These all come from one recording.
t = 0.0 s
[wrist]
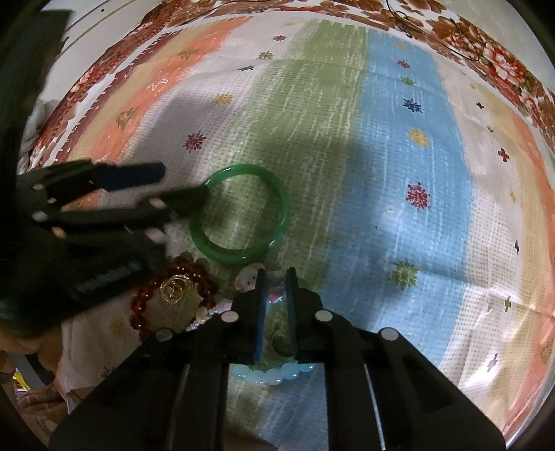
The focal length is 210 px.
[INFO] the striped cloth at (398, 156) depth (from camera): 14.7 cm
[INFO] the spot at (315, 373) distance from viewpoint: 10.9 cm
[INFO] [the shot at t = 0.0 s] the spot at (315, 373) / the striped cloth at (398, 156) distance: 17.1 cm
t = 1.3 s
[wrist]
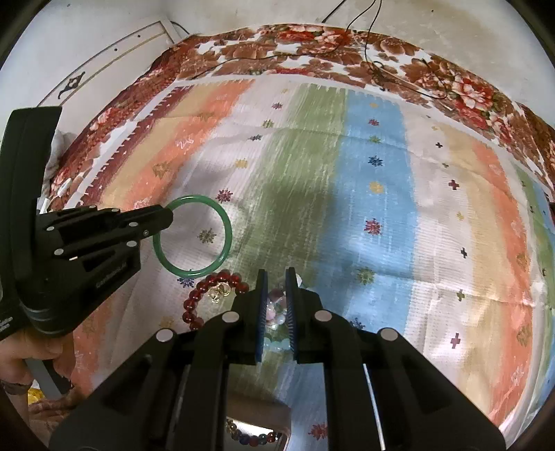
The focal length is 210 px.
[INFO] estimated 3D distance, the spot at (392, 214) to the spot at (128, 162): 47.2 cm
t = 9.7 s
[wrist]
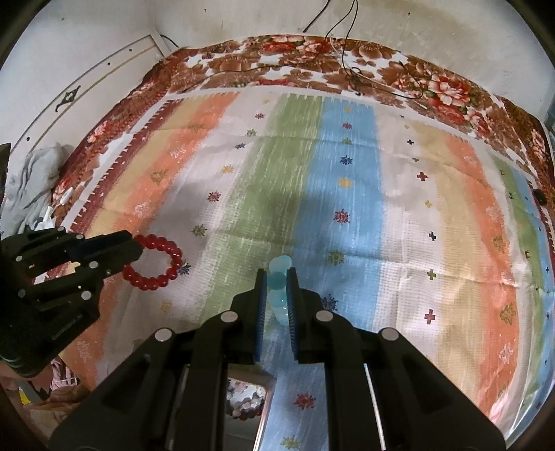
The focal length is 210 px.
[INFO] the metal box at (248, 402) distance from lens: 17.0 cm
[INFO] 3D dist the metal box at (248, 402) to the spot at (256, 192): 28.3 cm
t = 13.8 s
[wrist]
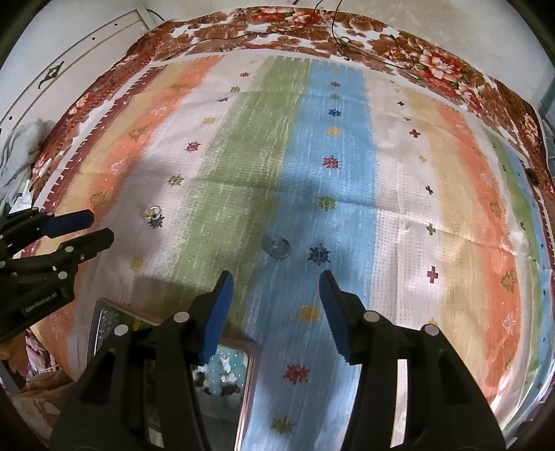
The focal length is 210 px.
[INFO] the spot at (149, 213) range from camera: 22.9 cm
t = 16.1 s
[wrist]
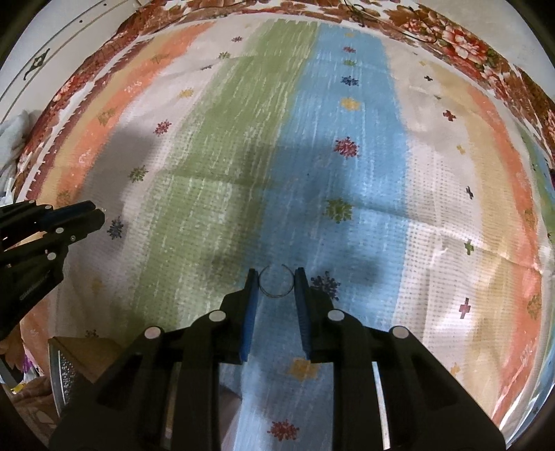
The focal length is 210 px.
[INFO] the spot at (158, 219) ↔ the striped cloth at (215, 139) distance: 8.9 cm
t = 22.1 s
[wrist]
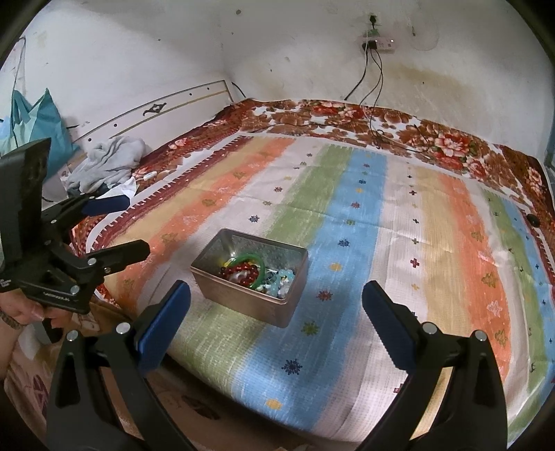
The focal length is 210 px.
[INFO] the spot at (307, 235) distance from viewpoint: 40.1 cm
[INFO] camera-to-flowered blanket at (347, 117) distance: 92.1 cm
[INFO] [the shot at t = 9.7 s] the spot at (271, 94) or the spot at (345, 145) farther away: The spot at (271, 94)
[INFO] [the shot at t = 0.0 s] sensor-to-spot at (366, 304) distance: 12.0 cm
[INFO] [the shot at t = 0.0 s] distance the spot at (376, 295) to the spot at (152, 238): 12.8 cm
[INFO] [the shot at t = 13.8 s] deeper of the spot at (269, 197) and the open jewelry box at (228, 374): The spot at (269, 197)
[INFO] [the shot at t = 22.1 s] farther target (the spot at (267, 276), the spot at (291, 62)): The spot at (291, 62)
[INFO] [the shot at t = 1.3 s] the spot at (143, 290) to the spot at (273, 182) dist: 22.0 cm
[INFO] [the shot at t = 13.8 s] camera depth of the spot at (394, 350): 5.6 cm
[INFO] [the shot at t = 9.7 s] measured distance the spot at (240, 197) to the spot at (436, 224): 30.4 cm
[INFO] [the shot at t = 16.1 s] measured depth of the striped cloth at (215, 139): 18.1 cm
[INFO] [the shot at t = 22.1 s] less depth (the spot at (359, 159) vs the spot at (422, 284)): The spot at (422, 284)
